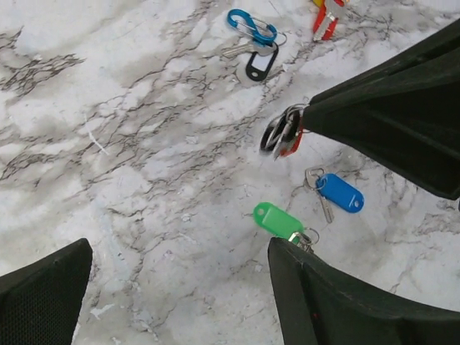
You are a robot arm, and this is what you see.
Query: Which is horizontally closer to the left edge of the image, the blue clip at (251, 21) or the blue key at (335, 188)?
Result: the blue clip
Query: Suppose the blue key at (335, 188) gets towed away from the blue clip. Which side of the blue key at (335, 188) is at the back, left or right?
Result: left
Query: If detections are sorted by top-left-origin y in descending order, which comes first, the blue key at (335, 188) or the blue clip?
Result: the blue key
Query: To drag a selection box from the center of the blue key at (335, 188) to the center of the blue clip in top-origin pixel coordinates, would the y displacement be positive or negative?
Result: negative
